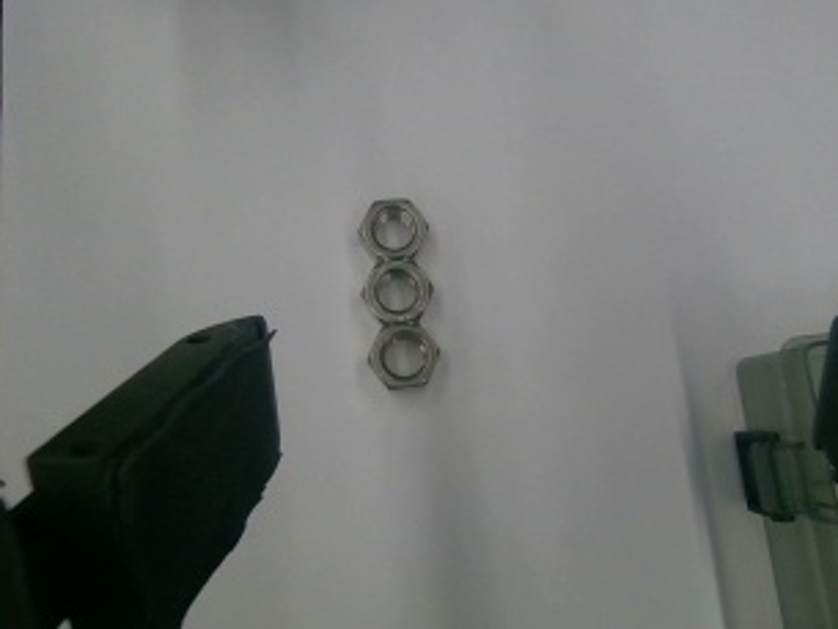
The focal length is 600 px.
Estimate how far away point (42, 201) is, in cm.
19.5
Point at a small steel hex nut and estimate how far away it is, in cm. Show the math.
Position in the image: (413, 333)
Edges: (369, 357), (438, 357)
Size in pixels = 438 - 369 = 69 px
Physical size ≈ 2.3 cm
Depth = focal length * physical size / size in pixels = 600 * 2.3 / 69 = 20.0 cm
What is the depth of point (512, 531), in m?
0.196
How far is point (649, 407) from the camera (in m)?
0.210
